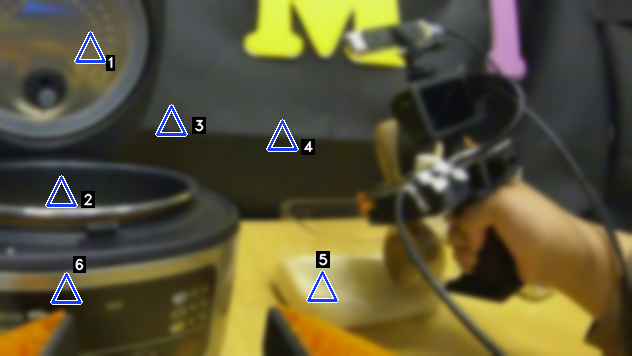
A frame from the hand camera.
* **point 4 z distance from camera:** 65.6 centimetres
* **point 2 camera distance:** 26.3 centimetres
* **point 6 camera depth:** 12.1 centimetres
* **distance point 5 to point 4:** 37.4 centimetres
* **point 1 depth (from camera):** 27.2 centimetres
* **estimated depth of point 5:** 34.5 centimetres
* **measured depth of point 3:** 58.8 centimetres
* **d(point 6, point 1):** 25.8 centimetres
